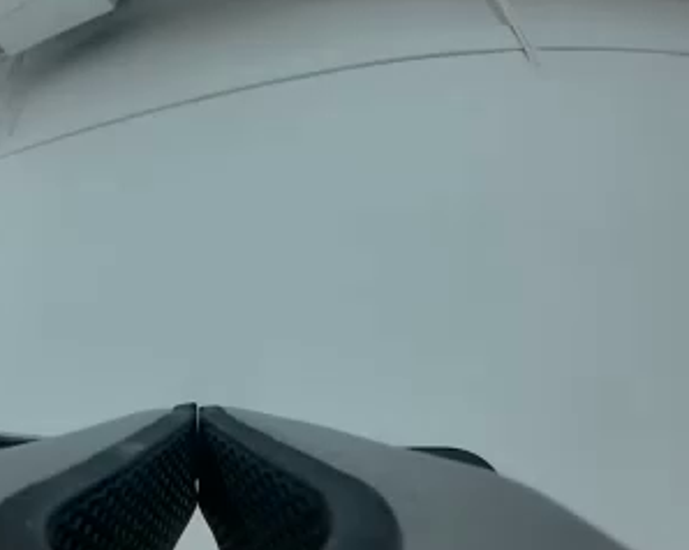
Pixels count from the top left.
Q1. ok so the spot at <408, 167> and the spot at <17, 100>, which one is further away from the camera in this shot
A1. The spot at <17, 100>.

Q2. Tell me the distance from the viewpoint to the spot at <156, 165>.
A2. Approx. 1087 mm.

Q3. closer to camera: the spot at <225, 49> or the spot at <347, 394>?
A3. The spot at <347, 394>.

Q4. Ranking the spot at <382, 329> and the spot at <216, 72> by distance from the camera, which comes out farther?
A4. The spot at <216, 72>.

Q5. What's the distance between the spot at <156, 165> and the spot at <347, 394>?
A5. Approx. 983 mm.

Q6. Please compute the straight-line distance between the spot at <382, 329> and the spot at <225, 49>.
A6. Approx. 1235 mm.

